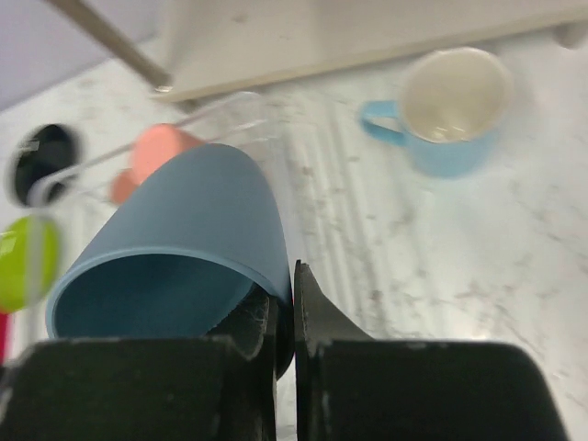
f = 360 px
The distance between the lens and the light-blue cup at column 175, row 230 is 103mm.
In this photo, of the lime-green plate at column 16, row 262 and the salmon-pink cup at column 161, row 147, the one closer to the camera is the salmon-pink cup.
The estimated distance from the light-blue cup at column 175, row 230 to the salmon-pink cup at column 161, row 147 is 219mm.
